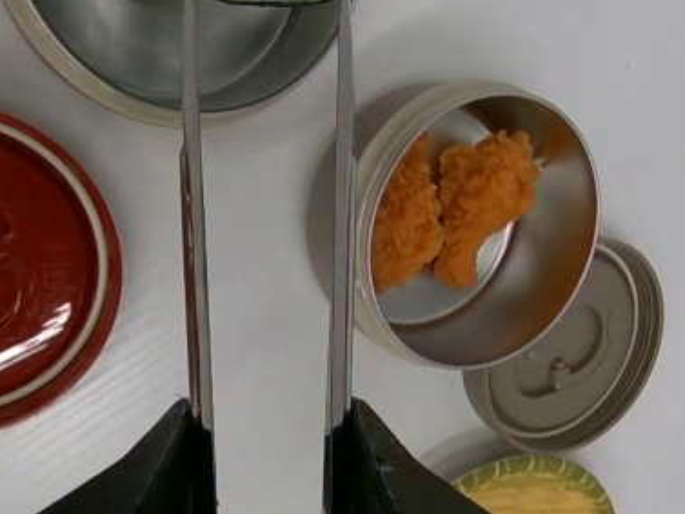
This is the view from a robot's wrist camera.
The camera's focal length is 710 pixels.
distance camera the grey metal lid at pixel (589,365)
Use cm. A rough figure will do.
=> 39
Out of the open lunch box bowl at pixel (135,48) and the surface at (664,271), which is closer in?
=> open lunch box bowl at pixel (135,48)
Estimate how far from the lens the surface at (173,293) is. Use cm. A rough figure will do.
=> 28
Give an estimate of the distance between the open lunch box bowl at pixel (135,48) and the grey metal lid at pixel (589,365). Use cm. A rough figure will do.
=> 28
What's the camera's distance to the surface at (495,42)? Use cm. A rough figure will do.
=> 33
